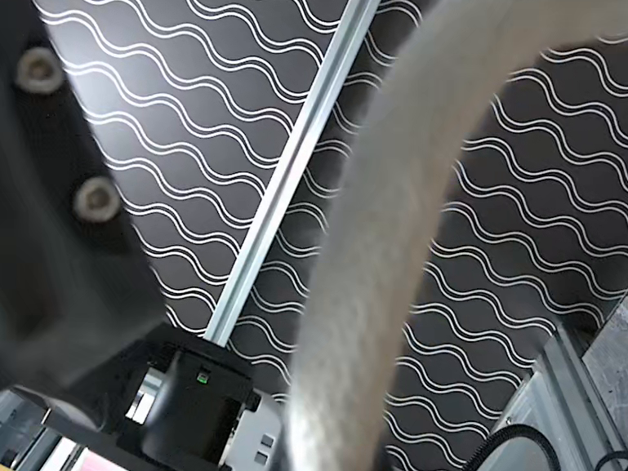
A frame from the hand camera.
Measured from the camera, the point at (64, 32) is 59.1 centimetres away.
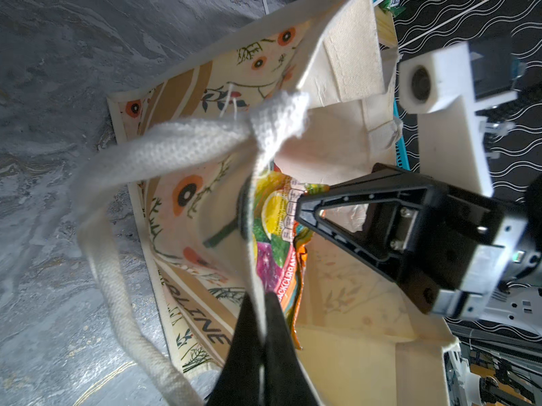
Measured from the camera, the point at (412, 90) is 13.9 centimetres away.
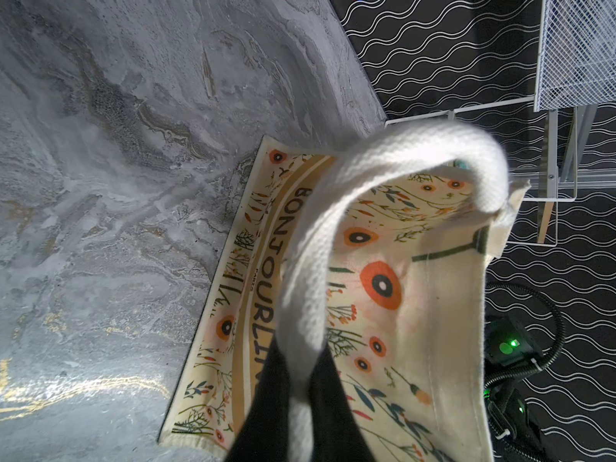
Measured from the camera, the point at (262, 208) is 36.8 centimetres away.
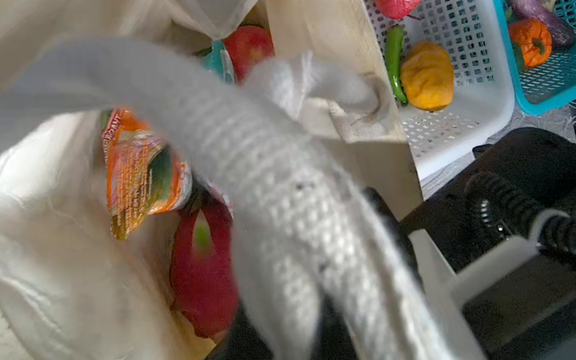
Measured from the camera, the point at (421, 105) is 44.9 centimetres away.
